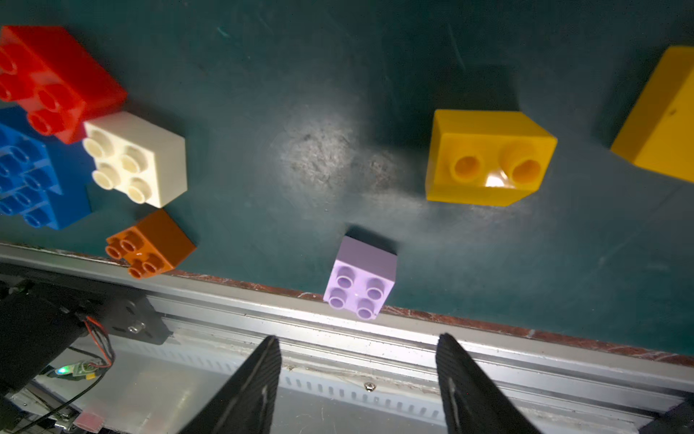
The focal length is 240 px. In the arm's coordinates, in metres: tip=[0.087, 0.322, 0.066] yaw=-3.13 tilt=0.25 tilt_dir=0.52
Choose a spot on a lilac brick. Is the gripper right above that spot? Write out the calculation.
Lilac brick: at (362, 277)
Going straight down, the gripper lands at: (368, 281)
Offset right in the image ≈ -0.003 m
Offset up in the image ≈ 0.001 m
Image right, in the arm's axes = (cos(yaw), sin(yaw)) = (cos(-3.13), sin(-3.13)) = (-1.000, -0.012)
Image up, in the arm's axes = (-sin(yaw), cos(yaw)) = (0.012, -1.000)
Move = offset right * image right + offset up * image up = -0.003 * (-1.000, -0.012) + 0.001 * (0.012, -1.000) = (0.003, -0.001) m
Target = tip + move = (0.087, 0.322) + (0.003, -0.001) = (0.090, 0.321) m
Distance to move = sqrt(0.003^2 + (-0.001)^2) = 0.003 m
Lined up (within 0.02 m)? 0.003 < 0.02, so yes
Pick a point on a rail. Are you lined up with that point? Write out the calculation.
Rail: at (488, 360)
Going straight down, the gripper lands at: (368, 281)
Offset right in the image ≈ 0.086 m
Offset up in the image ≈ -0.083 m
Image right, in the arm's axes = (cos(yaw), sin(yaw)) = (cos(-3.13), sin(-3.13)) = (-1.000, -0.012)
Image up, in the arm's axes = (-sin(yaw), cos(yaw)) = (0.012, -1.000)
Move = offset right * image right + offset up * image up = 0.086 * (-1.000, -0.012) + (-0.083) * (0.012, -1.000) = (-0.087, 0.082) m
Target = tip + move = (0.087, 0.322) + (-0.087, 0.082) = (0.000, 0.404) m
Distance to move = sqrt((-0.087)^2 + 0.082^2) = 0.120 m
Lined up (within 0.02 m)? 0.120 >= 0.02, so no
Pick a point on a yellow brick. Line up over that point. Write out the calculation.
Yellow brick: at (488, 158)
Going straight down, the gripper lands at: (368, 281)
Offset right in the image ≈ 0.036 m
Offset up in the image ≈ 0.067 m
Image right, in the arm's axes = (cos(yaw), sin(yaw)) = (cos(-3.13), sin(-3.13)) = (-1.000, -0.012)
Image up, in the arm's axes = (-sin(yaw), cos(yaw)) = (0.012, -1.000)
Move = offset right * image right + offset up * image up = 0.036 * (-1.000, -0.012) + 0.067 * (0.012, -1.000) = (-0.035, -0.067) m
Target = tip + move = (0.087, 0.322) + (-0.035, -0.067) = (0.052, 0.255) m
Distance to move = sqrt((-0.035)^2 + (-0.067)^2) = 0.076 m
Already lined up (within 0.02 m)? 0.076 >= 0.02, so no
